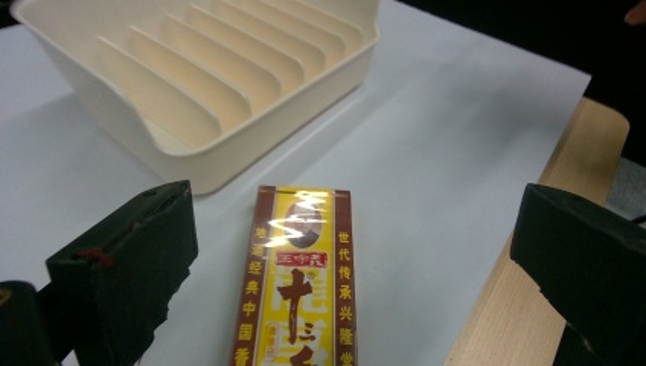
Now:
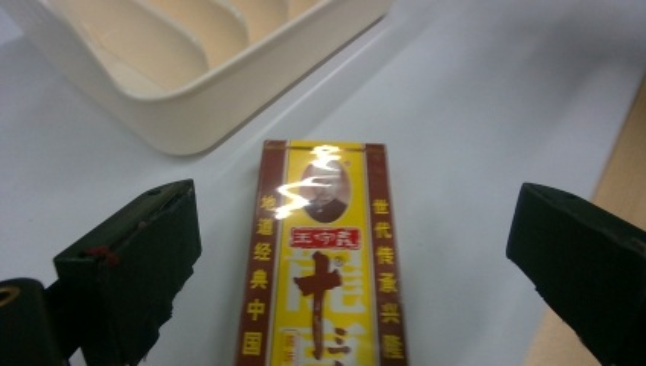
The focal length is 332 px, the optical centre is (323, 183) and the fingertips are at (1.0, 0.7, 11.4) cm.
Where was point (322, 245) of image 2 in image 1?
[299, 264]
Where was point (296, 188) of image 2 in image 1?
[282, 222]
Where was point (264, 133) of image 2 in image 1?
[259, 179]
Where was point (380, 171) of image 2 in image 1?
[344, 211]
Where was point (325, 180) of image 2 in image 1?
[303, 217]
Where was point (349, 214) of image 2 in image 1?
[320, 242]
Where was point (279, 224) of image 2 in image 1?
[268, 248]
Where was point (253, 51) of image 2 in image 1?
[255, 120]
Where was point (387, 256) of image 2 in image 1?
[346, 273]
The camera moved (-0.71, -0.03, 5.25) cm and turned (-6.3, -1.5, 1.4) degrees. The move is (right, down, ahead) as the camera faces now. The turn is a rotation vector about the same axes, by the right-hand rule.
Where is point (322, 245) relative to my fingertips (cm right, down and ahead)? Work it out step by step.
Match in image 1: (299, 264)
Lens distortion: small
Without the rotation = (299, 264) rotated by (6.3, 1.5, -1.4) degrees = (310, 227)
Disparity in y = 227 − 245 = -18 px
Pixels from centre = 227 − 183 = 44 px
Depth = (focal length × move down − pixels from centre × move ahead) / disparity = (332 × (-0.03) − 44 × 5.25) / (-18) = (-9.96 − 231) / (-18) = -240.96 / (-18) = 13.4 cm
Right of the camera = (x − centre x) × depth / focal length = (322 − 323) × 13.4 / 332 = 0.0 cm
Down from the camera = (y − centre y) × depth / focal length = (245 − 183) × 13.4 / 332 = 2.5 cm
From the fingertips = (right, down, depth) − fingertips = (0.0, 2.5, 13.4) − (1.0, 0.7, 11.4) = (-1.0, 1.8, 2.0) cm
Between the fingers? no
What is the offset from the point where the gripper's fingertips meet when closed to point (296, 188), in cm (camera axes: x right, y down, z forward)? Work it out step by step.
Match in image 1: (282, 222)
Lens distortion: small
Without the rotation = (282, 222) rotated by (6.3, 1.5, -1.4) degrees = (292, 186)
Disparity in x = 292 − 296 = -4 px, too small to triangulate
Depth by eye ≈ 14.4 cm
Right of the camera = (x − centre x) × depth / focal length = (296 − 323) × 14.4 / 332 = -1.2 cm
Down from the camera = (y − centre y) × depth / focal length = (188 − 183) × 14.4 / 332 = 0.2 cm
From the fingertips = (right, down, depth) − fingertips = (-1.2, 0.2, 14.4) − (1.0, 0.7, 11.4) = (-2.2, -0.5, 3.0) cm
Between the fingers? no
